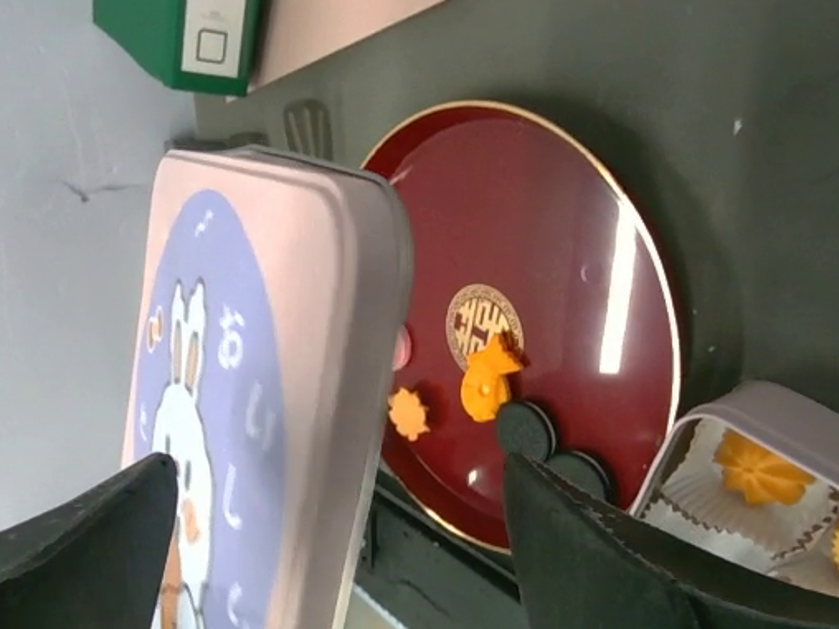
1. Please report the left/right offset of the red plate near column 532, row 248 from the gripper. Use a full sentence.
I need to move sideways to line up with the red plate near column 532, row 248, and the move is 114mm right.
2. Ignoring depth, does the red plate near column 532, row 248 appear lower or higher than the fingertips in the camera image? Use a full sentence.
In the camera image, the red plate near column 532, row 248 appears higher than the fingertips.
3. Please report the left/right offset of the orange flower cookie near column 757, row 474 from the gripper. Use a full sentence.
I need to move sideways to line up with the orange flower cookie near column 757, row 474, and the move is 197mm right.
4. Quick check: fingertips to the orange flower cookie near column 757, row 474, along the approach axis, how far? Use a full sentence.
Measured along the approach axis, the fingertips are short of the orange flower cookie near column 757, row 474 by 80mm.
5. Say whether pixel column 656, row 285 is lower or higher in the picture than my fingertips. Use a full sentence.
Pixel column 656, row 285 is higher in the picture.
